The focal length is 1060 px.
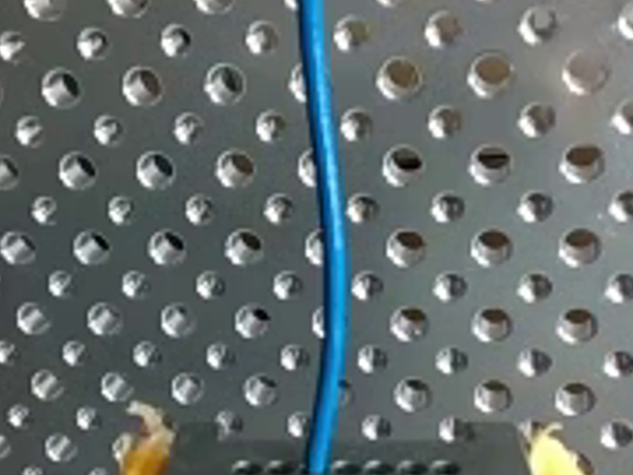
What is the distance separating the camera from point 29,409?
11.45 inches

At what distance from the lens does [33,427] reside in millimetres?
292

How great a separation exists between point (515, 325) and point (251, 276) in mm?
66

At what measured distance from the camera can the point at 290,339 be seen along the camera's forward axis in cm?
26.7

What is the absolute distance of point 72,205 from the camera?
0.265 m

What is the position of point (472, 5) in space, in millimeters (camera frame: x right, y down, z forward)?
(33, -49, 230)

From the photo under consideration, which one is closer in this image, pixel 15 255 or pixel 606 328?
pixel 606 328

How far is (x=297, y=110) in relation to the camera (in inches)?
9.65

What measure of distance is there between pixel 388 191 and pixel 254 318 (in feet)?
0.170

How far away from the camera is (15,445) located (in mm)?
296

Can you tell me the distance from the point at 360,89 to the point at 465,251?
45mm

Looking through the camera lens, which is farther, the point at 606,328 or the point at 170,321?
the point at 170,321

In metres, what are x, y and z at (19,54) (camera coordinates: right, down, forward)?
(-0.070, -0.043, 0.255)

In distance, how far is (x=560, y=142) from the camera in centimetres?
23.6

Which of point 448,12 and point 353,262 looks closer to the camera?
point 448,12

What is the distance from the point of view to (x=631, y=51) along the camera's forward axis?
227mm
